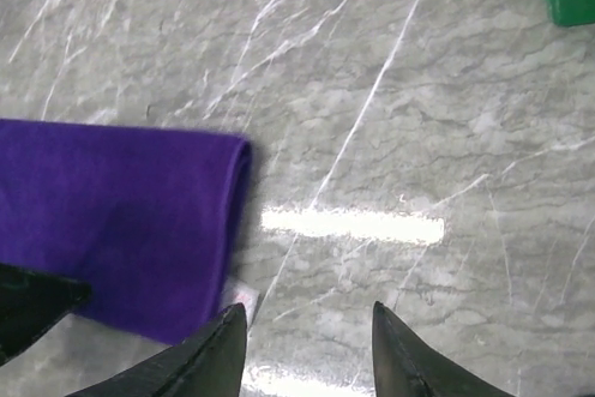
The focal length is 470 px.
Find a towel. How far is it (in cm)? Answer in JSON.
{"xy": [128, 211], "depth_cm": 34.8}
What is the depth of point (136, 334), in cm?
34.6
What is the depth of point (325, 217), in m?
0.288
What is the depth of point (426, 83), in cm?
26.8
